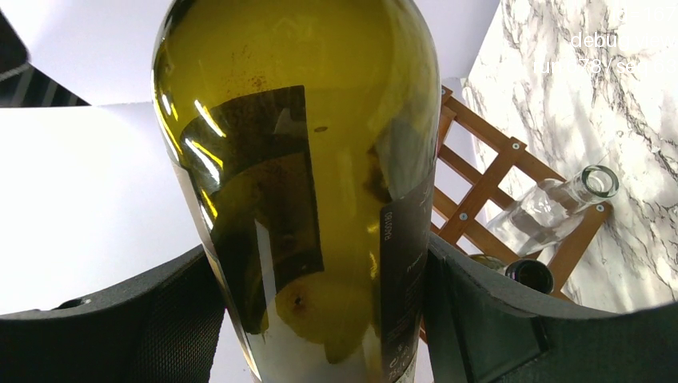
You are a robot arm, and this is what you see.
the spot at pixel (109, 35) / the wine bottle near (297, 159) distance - 85 cm
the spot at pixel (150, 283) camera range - 9 cm
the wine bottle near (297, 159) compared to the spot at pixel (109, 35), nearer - the wine bottle near (297, 159)
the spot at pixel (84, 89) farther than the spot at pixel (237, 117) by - 81 cm
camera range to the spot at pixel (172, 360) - 9 cm
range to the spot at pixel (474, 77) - 74 cm
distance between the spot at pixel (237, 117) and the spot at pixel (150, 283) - 5 cm
